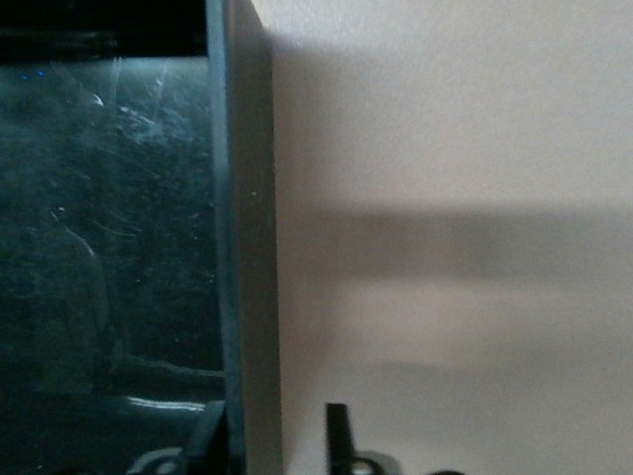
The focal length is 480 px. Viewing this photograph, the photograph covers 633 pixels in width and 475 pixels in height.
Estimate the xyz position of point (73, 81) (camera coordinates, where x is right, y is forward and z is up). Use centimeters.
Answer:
(-10.3, 20.5, 6.6)

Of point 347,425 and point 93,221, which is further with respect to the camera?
point 93,221

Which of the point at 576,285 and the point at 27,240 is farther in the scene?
the point at 27,240

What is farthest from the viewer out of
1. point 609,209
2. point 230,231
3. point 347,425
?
point 609,209

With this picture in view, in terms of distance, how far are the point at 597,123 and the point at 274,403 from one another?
0.166 meters

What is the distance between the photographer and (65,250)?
220 mm

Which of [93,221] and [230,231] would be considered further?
[93,221]

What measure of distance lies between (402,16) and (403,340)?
0.431 feet

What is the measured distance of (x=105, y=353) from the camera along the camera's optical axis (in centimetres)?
22.6

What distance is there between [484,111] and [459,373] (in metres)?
0.111

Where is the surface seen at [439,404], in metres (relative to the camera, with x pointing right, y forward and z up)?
(0.055, 0.213, -0.075)

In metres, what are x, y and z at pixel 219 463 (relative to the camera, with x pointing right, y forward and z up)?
(-0.027, 0.132, -0.064)

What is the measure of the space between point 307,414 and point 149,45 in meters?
0.176

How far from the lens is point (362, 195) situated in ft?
0.658

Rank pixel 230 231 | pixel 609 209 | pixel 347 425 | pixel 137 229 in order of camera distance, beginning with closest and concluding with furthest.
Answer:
1. pixel 230 231
2. pixel 347 425
3. pixel 609 209
4. pixel 137 229

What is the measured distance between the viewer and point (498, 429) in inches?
8.37

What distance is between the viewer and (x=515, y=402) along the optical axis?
0.209 m

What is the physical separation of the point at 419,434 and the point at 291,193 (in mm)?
124

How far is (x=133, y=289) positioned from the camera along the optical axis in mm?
220

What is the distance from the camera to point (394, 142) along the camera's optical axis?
0.195m

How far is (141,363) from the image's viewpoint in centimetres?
22.5

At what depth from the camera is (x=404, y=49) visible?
18.9 cm

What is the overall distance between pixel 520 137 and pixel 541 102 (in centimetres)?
1.5
